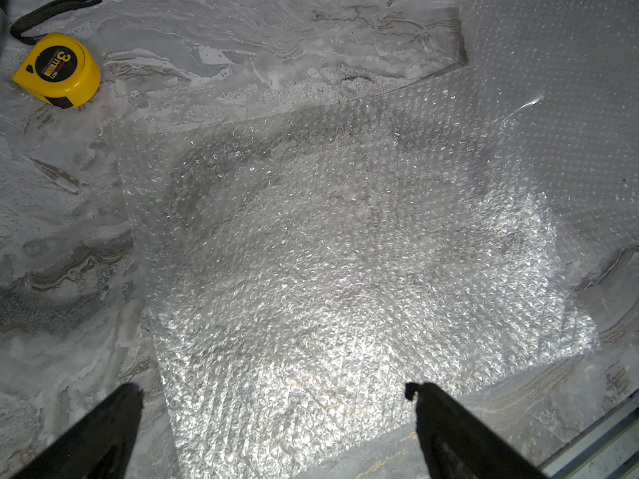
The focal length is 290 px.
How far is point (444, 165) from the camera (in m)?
0.32
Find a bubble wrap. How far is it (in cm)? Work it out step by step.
Pixel: (351, 262)
Edges: (151, 321), (555, 237)
Apparent size = √((555 − 151)² + (321 − 237)²) = 413 px
True size ≈ 43.5 cm
Distance = focal length × true size / apparent size = 290 × 43.5 / 413 = 30.5 cm
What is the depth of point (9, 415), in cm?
22.5
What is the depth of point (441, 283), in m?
0.29
